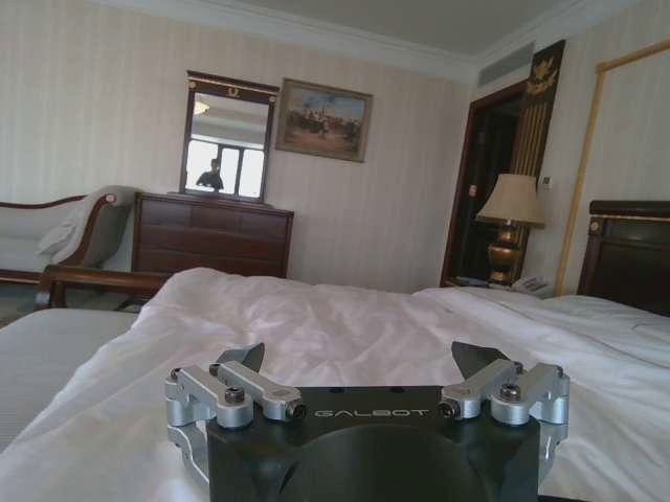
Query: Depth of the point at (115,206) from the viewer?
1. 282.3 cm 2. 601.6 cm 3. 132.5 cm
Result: 1
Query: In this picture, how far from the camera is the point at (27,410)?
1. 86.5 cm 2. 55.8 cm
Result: 1
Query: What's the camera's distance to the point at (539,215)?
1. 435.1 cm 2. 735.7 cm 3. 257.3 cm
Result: 3
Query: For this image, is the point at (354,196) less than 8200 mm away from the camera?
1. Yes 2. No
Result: 1
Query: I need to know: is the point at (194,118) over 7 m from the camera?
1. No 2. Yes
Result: 1
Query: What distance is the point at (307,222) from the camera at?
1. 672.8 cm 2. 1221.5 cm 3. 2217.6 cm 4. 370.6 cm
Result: 4
